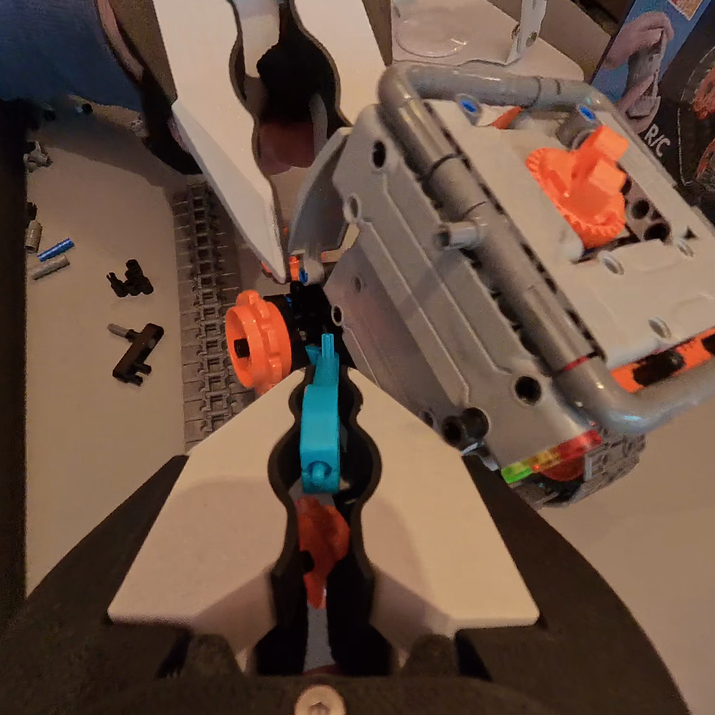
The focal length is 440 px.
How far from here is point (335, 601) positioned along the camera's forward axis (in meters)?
0.18

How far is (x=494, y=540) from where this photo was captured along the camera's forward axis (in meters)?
0.07

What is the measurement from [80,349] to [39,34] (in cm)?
19.0

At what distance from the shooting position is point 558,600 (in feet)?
0.21

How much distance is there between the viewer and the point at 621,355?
0.09m

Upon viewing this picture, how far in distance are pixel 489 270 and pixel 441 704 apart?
7.9 centimetres

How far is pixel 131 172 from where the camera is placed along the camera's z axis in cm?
33.4

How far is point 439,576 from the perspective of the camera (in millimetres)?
66

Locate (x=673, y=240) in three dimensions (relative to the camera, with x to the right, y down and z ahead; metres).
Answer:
(0.074, -0.026, 0.115)

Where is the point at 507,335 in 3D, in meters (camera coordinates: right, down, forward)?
(0.030, -0.003, 0.093)

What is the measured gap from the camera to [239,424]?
10.1cm

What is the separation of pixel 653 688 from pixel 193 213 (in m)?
0.32

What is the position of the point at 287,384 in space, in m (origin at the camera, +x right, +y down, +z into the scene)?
(-0.020, 0.008, 0.118)

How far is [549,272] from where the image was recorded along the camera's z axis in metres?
0.09

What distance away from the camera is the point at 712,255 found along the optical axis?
0.383 ft
